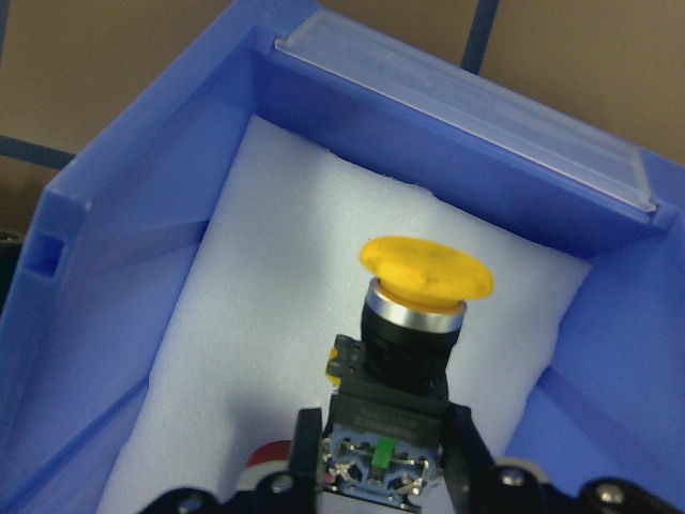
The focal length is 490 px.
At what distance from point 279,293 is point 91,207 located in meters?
0.125

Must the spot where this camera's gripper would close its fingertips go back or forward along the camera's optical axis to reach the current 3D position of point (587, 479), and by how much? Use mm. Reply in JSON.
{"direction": "forward", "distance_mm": 35}

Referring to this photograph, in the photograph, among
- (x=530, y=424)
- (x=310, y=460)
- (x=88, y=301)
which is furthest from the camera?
(x=530, y=424)

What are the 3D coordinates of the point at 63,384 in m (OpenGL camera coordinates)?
(-0.093, -0.043, -0.160)

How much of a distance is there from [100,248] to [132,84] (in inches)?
5.51

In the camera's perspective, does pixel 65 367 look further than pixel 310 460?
Yes

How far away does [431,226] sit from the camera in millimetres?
240

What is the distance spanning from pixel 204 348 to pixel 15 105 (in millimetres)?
155

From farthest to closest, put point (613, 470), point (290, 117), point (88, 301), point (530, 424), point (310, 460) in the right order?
point (530, 424), point (290, 117), point (613, 470), point (88, 301), point (310, 460)

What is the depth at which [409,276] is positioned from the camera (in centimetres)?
14.5

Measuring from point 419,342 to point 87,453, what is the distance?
0.487 feet

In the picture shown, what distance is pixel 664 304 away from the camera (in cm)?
19.1

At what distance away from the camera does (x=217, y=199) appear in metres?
0.236

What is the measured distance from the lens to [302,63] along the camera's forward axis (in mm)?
192

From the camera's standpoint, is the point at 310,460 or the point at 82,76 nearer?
the point at 310,460

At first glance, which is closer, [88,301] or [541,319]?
[88,301]

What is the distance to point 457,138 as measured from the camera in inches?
7.80

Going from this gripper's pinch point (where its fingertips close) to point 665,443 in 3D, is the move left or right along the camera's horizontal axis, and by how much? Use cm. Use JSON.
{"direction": "right", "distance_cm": 9.7}

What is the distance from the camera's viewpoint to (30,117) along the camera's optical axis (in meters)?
0.249

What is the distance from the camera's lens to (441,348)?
0.150 meters

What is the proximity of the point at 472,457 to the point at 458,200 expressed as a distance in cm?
13.8

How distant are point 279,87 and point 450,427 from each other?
0.147 meters

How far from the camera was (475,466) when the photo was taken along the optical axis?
0.120m

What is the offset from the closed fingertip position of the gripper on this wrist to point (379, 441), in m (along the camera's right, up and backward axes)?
(-0.002, 0.003, 0.010)

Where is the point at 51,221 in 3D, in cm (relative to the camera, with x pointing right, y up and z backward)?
(-7.6, 0.8, -12.6)

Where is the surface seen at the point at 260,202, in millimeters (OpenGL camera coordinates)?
(-42, 24, -237)

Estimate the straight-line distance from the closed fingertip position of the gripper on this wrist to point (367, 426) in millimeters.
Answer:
14
